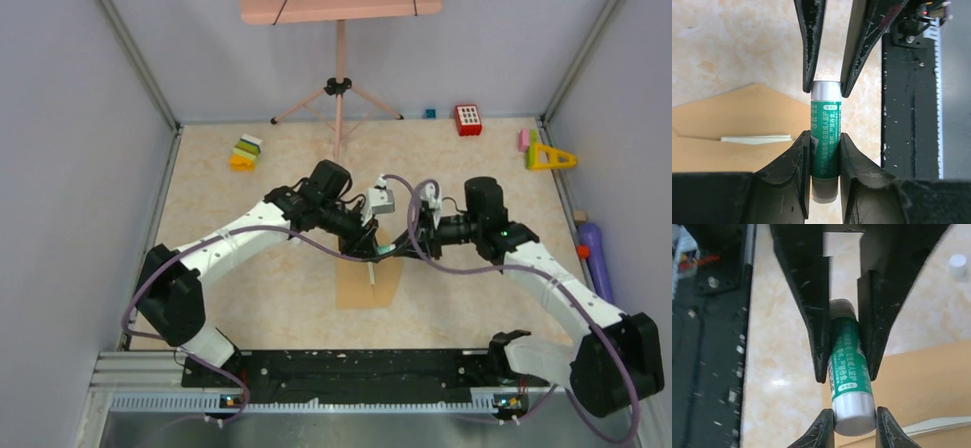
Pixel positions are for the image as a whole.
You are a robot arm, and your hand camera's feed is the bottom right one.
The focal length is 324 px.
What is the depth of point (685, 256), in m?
0.50
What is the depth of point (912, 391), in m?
0.34
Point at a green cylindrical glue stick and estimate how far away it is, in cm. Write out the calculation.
Location: (850, 355)
Edges: (829, 369), (867, 365)
Span in pixels = √((867 - 829)² + (369 - 365)²) = 38 px
Real span ≈ 1.7 cm
Distance from the camera = focal length × real span / span in pixels = 324 × 1.7 / 38 = 14.5 cm
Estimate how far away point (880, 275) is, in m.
0.13
